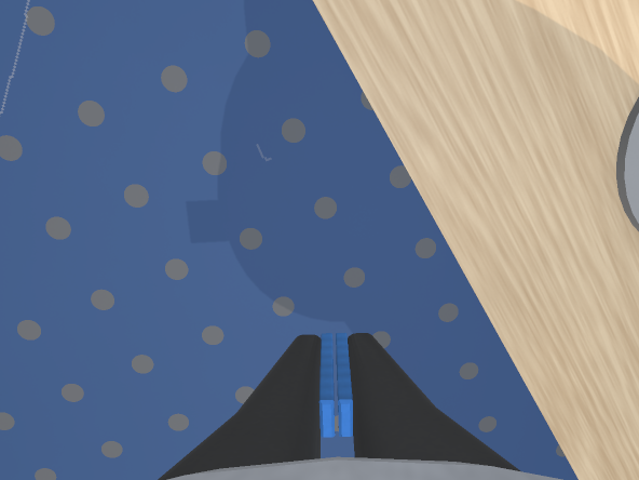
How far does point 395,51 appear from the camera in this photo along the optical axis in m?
0.129

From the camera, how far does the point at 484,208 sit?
147 millimetres

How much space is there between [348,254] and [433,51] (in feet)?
0.259

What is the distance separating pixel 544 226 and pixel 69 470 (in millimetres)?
220

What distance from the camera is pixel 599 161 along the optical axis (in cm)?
14.4

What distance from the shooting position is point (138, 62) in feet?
0.416

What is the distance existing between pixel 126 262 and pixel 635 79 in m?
0.200

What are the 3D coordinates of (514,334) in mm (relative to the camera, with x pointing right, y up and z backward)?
(83, -40, -164)

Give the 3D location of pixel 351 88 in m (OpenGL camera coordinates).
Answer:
(0.011, 0.053, -0.132)

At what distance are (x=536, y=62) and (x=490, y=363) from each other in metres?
0.122

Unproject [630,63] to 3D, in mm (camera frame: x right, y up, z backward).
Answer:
(114, 65, -134)

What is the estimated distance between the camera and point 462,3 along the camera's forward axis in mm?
126

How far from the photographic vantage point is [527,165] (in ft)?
0.470

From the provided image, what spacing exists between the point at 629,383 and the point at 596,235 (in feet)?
0.251

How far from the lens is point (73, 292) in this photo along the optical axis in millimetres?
148

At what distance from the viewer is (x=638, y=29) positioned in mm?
131

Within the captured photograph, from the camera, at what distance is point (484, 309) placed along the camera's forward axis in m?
0.160
